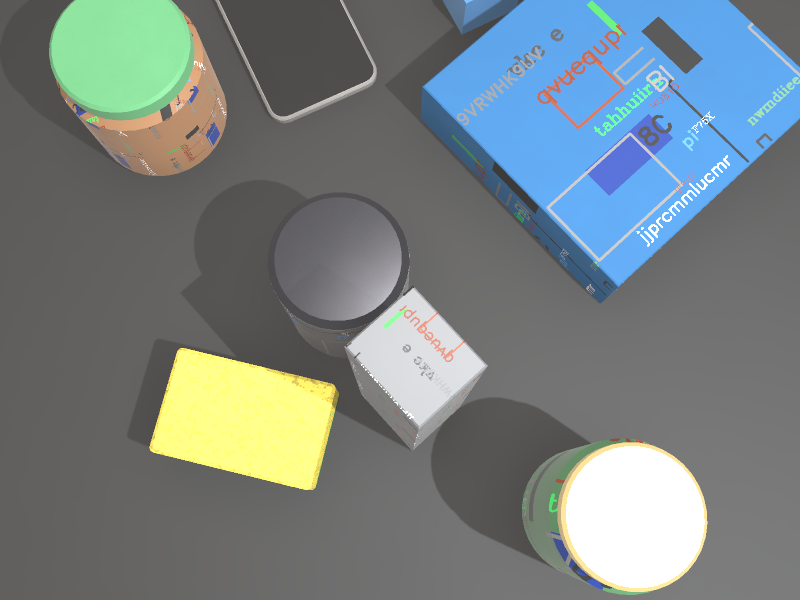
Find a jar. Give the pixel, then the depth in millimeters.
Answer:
[139,82], 521 millimeters

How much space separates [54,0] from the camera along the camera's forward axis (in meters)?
0.643

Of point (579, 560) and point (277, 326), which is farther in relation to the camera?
point (277, 326)

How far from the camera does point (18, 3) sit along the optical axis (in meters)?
0.643

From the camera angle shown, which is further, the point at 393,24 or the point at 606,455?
the point at 393,24

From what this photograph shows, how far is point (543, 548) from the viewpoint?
0.518 m

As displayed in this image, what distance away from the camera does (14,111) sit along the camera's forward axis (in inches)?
24.70

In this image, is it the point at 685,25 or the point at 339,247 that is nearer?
the point at 339,247

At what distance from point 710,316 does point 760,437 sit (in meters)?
0.080

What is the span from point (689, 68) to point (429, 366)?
296mm

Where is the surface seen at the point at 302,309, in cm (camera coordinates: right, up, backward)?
(-5.0, -0.5, -48.9)

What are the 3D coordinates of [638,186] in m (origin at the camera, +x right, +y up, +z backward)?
(0.141, 0.067, -0.564)

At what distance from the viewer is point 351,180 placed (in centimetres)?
61.8

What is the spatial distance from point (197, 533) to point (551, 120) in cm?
32.6

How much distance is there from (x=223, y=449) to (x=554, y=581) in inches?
8.29

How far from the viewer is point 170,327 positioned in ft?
1.963

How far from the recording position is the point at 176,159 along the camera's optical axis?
592 millimetres

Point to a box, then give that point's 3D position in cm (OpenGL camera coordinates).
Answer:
[413,367], at (0.6, -2.8, -39.8)

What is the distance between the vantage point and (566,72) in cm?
57.8
